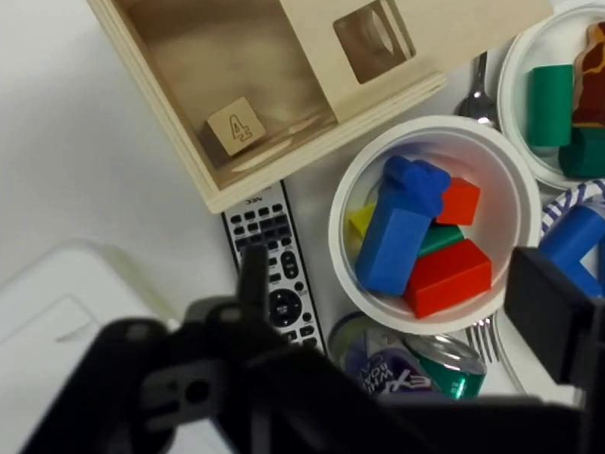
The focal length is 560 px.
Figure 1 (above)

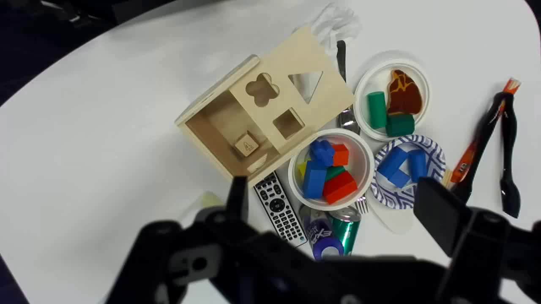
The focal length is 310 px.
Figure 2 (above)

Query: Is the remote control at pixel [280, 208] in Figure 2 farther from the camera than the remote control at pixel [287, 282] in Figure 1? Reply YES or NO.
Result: YES.
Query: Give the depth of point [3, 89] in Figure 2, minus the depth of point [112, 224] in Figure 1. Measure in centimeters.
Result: 84.7 cm.
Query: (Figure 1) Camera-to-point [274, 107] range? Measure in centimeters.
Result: 40.6 cm.
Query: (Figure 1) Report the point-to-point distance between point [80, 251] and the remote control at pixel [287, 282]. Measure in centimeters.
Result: 18.0 cm.
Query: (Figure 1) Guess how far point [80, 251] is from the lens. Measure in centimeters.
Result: 29.8 cm.
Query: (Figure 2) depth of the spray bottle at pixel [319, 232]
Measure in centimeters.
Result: 52.5 cm.
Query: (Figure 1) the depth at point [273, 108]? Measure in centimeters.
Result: 40.6 cm.
